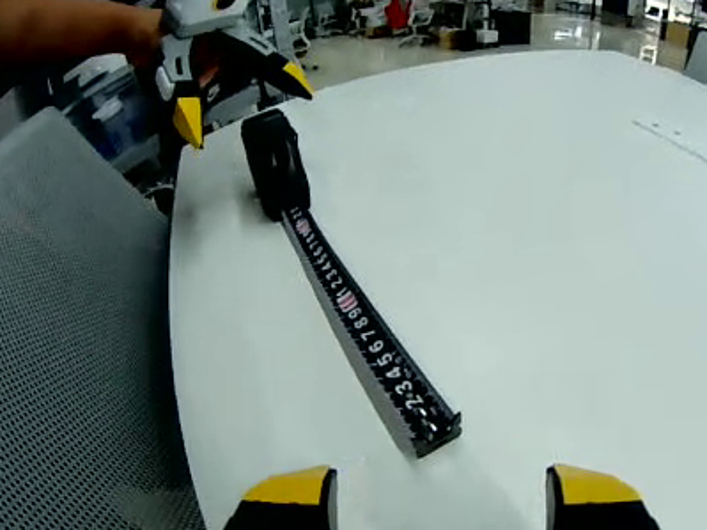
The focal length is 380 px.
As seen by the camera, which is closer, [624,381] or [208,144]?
[624,381]

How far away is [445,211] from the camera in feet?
0.935

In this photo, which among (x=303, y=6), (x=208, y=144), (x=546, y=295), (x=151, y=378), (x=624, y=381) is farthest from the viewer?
(x=303, y=6)

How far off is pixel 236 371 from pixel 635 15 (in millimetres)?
6750

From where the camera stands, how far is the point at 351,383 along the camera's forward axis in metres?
0.192

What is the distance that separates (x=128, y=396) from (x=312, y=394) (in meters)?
0.138

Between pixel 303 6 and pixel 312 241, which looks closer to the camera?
pixel 312 241

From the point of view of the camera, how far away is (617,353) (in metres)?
0.161

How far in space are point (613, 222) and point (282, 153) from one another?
0.277 meters

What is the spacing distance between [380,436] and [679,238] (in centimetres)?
26.7

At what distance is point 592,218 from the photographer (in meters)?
0.245

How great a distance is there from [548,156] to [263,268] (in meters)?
0.286

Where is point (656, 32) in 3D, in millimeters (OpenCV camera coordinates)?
(4213, -3771, 3456)

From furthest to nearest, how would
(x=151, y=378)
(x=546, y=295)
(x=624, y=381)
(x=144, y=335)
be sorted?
(x=144, y=335) > (x=151, y=378) > (x=546, y=295) > (x=624, y=381)

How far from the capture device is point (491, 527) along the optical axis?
0.120 m

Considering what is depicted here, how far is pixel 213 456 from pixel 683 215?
1.290ft

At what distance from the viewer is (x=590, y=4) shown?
3998mm

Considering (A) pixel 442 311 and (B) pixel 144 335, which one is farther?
(B) pixel 144 335

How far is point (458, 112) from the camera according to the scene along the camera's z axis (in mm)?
447

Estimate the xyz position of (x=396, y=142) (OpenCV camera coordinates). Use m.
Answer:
(0.043, -0.137, 0.401)

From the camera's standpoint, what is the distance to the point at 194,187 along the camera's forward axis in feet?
1.468

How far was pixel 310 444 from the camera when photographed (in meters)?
0.171

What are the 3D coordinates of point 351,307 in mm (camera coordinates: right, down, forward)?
(-1, 25, 221)
